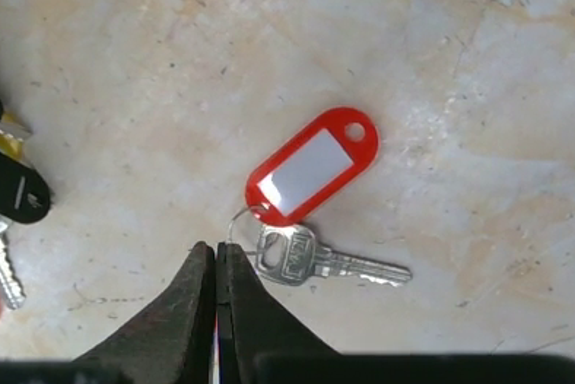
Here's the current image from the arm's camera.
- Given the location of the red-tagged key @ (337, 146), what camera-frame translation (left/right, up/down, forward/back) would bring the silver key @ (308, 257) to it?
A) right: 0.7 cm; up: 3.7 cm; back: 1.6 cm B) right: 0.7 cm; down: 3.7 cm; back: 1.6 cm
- A
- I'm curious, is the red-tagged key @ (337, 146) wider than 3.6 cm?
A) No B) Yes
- A
